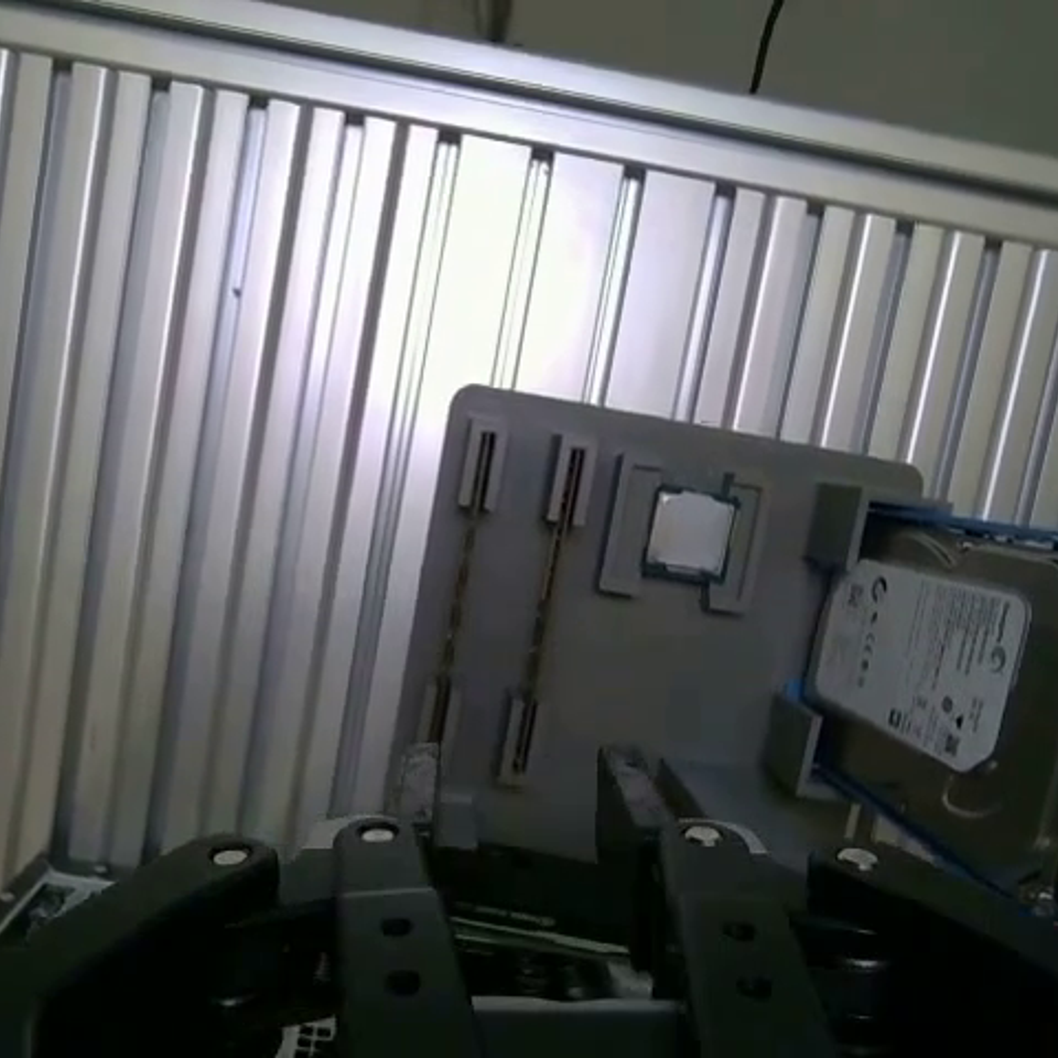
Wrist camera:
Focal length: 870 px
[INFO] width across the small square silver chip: 33mm
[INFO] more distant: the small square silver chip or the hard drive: The small square silver chip
